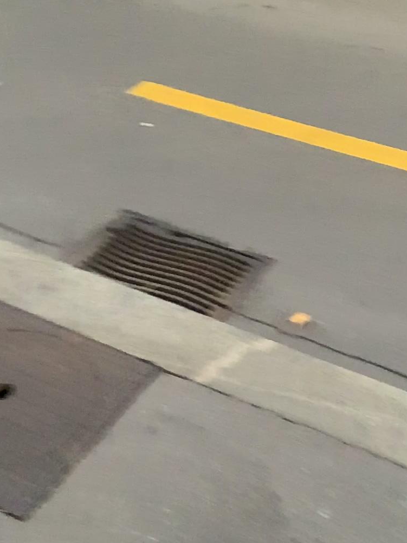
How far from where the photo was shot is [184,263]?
260 cm

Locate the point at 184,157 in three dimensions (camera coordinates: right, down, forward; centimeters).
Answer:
(-7, -41, 311)

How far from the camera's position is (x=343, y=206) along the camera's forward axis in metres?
2.89

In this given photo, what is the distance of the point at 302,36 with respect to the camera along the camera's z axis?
4.16 metres

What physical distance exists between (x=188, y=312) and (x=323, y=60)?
207 cm

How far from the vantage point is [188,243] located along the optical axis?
2.69m

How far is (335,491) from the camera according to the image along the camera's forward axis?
1.78m

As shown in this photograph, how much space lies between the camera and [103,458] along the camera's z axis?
1797mm

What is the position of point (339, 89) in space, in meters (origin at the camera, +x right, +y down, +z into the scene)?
(0.59, -0.79, 3.69)

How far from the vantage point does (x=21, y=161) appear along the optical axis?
3.02 m

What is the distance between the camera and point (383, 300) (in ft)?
8.18

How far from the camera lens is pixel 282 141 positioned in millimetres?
3233

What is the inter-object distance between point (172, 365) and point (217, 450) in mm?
290

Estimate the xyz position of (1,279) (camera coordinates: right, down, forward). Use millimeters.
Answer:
(-539, 22, 2299)
